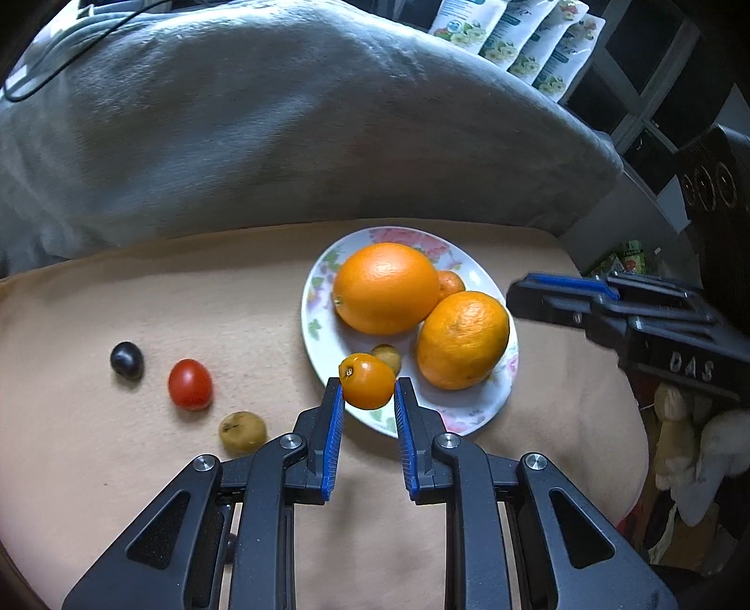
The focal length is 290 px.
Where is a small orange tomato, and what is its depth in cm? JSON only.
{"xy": [367, 386], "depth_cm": 11.3}
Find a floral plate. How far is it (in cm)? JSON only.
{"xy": [318, 300], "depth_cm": 20.0}
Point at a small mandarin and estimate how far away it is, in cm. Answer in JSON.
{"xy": [451, 284], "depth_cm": 22.7}
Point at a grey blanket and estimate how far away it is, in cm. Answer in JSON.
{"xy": [281, 131], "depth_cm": 14.8}
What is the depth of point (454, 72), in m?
0.145
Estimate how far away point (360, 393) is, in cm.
11.3
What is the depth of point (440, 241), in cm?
25.9
